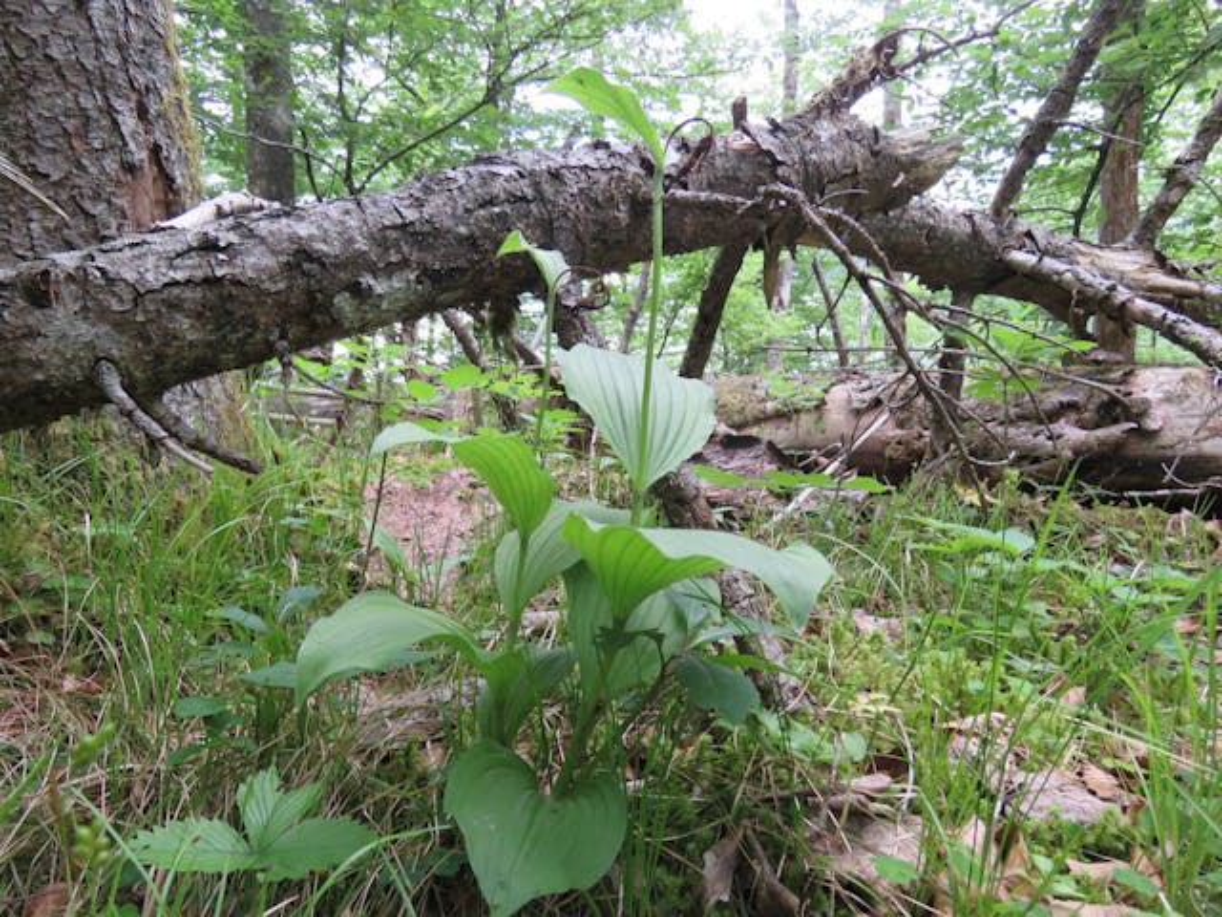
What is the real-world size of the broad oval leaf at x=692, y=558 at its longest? roughly 16.1 centimetres
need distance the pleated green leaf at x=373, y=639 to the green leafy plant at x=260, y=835 roughly 14.3 centimetres
